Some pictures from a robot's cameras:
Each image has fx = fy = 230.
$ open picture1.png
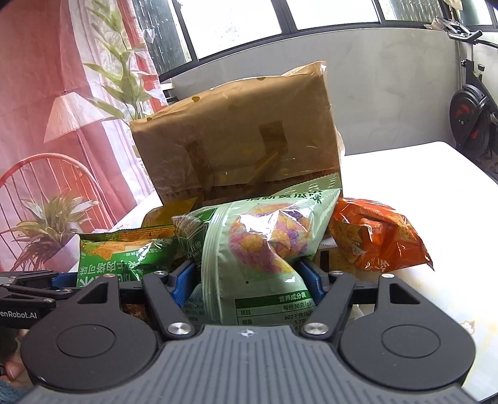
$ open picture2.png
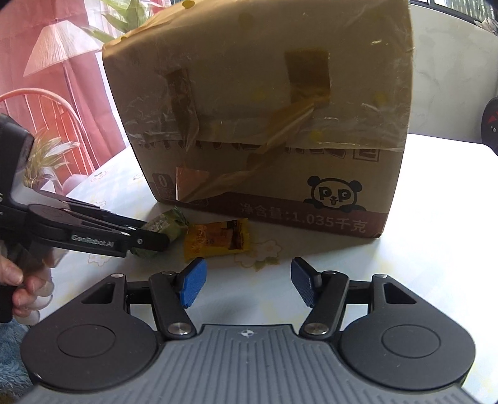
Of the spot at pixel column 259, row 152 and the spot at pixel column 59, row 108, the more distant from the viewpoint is the spot at pixel column 59, row 108.
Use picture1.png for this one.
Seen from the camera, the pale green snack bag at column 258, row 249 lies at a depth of 10 cm.
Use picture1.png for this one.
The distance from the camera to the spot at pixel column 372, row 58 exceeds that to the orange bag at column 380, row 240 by 99 cm.
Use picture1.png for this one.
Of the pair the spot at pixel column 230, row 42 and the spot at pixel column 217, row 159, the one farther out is the spot at pixel column 230, row 42.
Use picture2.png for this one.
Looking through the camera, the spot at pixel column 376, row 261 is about 18 cm away.
